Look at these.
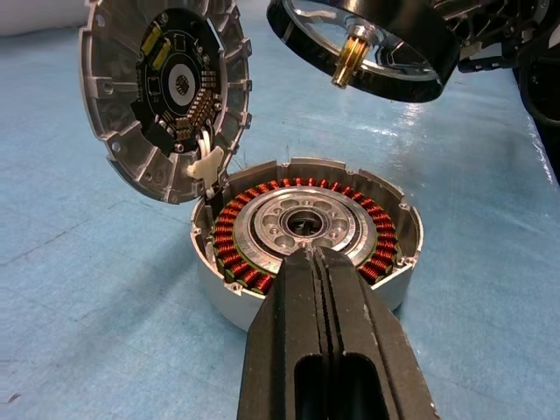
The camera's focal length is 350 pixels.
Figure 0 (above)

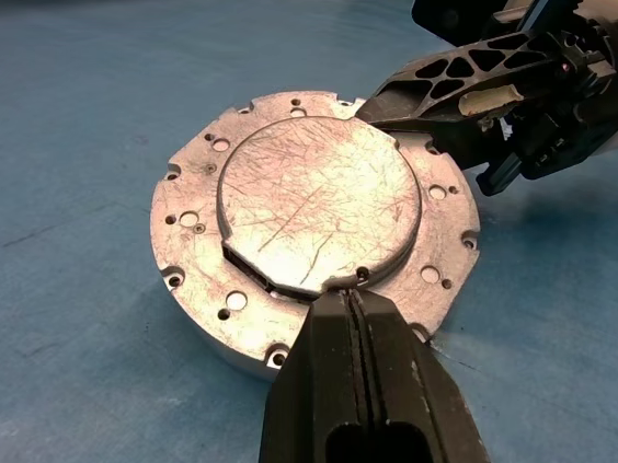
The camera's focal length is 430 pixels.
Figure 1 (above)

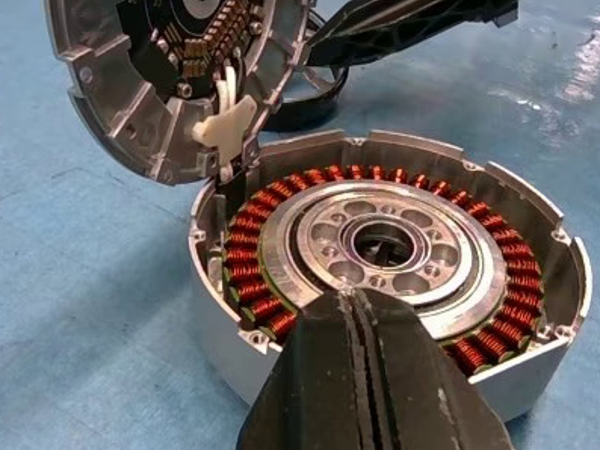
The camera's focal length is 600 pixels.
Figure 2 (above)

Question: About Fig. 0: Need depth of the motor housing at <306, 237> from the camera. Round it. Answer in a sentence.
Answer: Relative to the camera, the motor housing at <306, 237> sits at a depth of 14 centimetres.

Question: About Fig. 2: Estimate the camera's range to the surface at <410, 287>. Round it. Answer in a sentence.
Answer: The surface at <410, 287> sits 14 centimetres from the camera.

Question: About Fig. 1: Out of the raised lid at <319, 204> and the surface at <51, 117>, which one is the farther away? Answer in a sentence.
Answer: Depth comparison of the raised lid at <319, 204> and the surface at <51, 117>: the farther is the surface at <51, 117>.

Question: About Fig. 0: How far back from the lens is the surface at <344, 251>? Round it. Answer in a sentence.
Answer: The surface at <344, 251> lies at roughly 13 centimetres from the camera.

